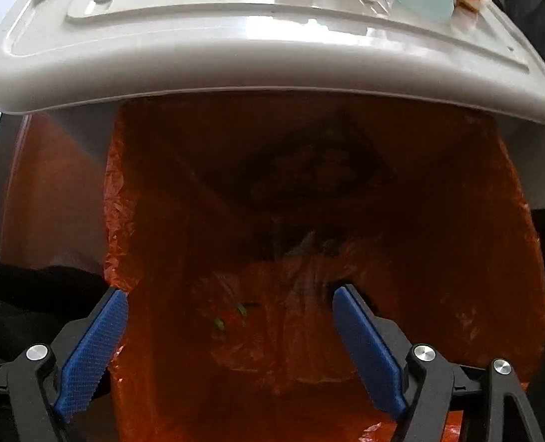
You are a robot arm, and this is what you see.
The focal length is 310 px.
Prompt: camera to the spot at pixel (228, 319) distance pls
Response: About 42 cm from the camera.

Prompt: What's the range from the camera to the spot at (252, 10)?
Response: The depth is 18 cm.

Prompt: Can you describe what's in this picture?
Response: A gripper with two blue-padded fingers is in front of an open bin lined with thin orange-red plastic, beneath the edge of a glossy pale tray or tabletop.

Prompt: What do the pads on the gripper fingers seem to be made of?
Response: They look like a ridged, flexible blue rubber or plastic.

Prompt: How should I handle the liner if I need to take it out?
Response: Gather its edges together and lift gently, since thin plastic can tear.

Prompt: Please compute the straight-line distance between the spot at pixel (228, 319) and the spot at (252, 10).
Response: Around 38 cm.

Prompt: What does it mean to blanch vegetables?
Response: Boil briefly, then cool in ice water

